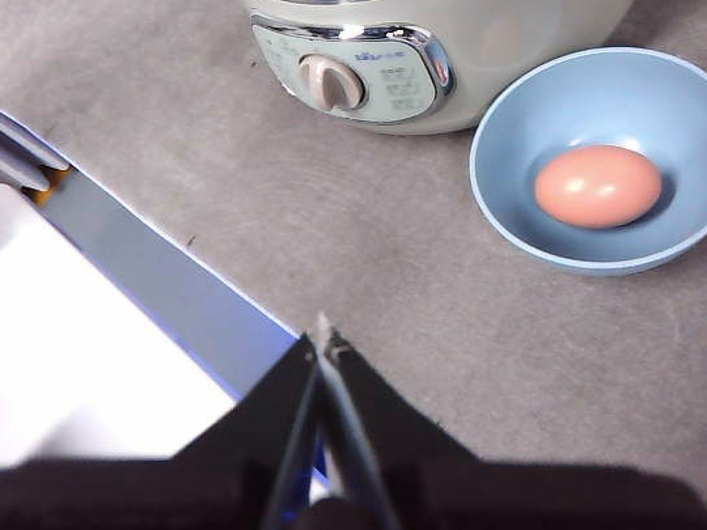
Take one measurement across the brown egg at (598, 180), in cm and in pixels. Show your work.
True size: about 4.2 cm
Edges: (598, 145), (598, 228)
Size in pixels = 228 - 145 = 83 px
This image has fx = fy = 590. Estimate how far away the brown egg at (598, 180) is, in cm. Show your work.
Distance = focal length * true size / size in pixels = 590 * 4.2 / 83 = 29.9 cm
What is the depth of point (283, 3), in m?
0.302
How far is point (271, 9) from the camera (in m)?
0.311
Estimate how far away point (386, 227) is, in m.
0.371
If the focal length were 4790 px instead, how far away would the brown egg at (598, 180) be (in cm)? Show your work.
Distance = focal length * true size / size in pixels = 4790 * 4.2 / 83 = 242.4 cm
